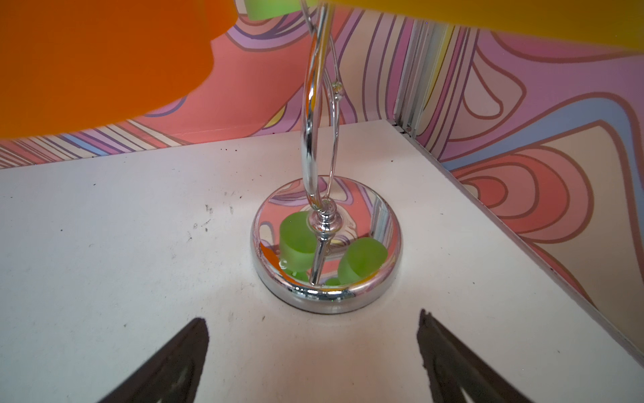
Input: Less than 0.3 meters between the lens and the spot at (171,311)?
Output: yes
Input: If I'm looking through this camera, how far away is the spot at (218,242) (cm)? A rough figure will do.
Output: 23 centimeters
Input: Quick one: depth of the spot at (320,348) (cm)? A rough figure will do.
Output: 16 centimeters
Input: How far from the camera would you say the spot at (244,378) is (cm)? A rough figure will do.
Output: 15 centimeters
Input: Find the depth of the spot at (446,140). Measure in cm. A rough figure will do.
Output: 38 centimeters
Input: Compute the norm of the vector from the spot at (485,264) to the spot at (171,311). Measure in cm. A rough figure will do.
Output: 27 centimeters
